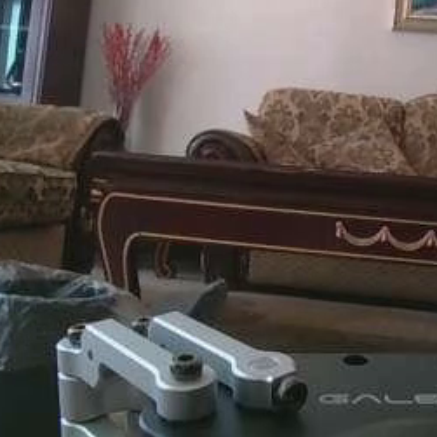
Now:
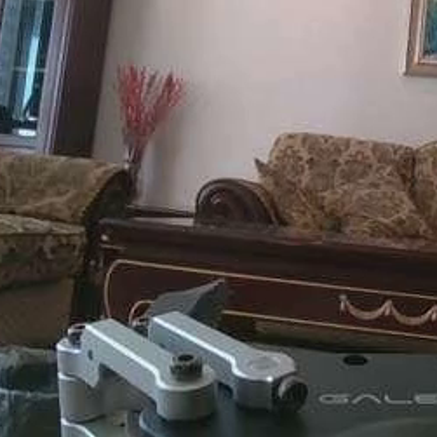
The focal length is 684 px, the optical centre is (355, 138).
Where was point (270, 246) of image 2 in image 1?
[265, 174]
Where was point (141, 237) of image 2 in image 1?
[135, 169]
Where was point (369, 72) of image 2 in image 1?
[358, 27]
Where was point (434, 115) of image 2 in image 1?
[423, 70]
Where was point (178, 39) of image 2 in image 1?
out of view
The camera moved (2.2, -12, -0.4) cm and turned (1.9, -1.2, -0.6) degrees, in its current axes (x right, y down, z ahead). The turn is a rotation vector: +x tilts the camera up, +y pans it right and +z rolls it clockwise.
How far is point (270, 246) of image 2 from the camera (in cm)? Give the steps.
Same point in image 1: (265, 174)
Lens distortion: small
With the camera's turn undone = (265, 174) rotated by (-1.9, 1.2, 0.6) degrees = (279, 196)
Disparity in y = 196 - 246 = -50 px
Pixels from centre = 196 - 138 = 58 px
Depth = (focal length * move down - pixels from centre * move ahead) / disparity = (684 * (-12) - 58 * (-0.4)) / (-50) = (-8208 - (-23.2)) / (-50) = -8184.8 / (-50) = 163.7 cm
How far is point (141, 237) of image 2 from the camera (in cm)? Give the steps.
Same point in image 1: (135, 169)
Lens distortion: small
With the camera's turn undone = (135, 169) rotated by (-1.9, 1.2, 0.6) degrees = (150, 189)
Disparity in y = 189 - 237 = -48 px
Pixels from centre = 189 - 138 = 51 px
Depth = (focal length * move down - pixels from centre * move ahead) / disparity = (684 * (-12) - 51 * (-0.4)) / (-48) = (-8208 - (-20.4)) / (-48) = -8187.6 / (-48) = 170.6 cm
